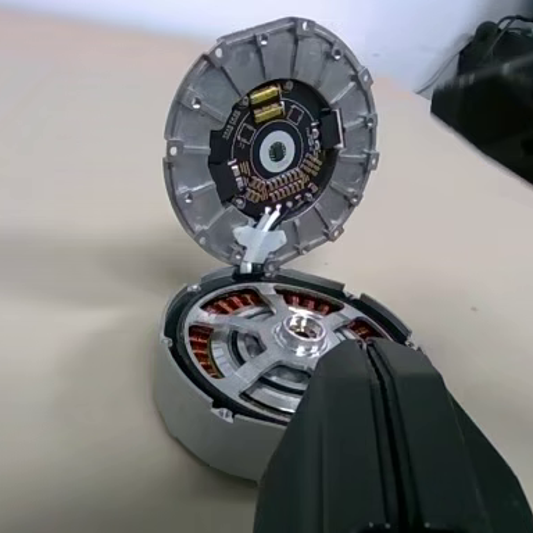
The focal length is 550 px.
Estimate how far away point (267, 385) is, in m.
0.169
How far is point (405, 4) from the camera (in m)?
0.884
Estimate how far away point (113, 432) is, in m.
0.163
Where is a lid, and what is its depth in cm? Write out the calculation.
Position in the image: (269, 158)
Edge pixels: (254, 28), (286, 262)
Size in pixels = sqrt((286 - 254)^2 + (262 - 28)^2) = 236 px
Physical size ≈ 8.7 cm
Distance = focal length * physical size / size in pixels = 550 * 8.7 / 236 = 20.3 cm
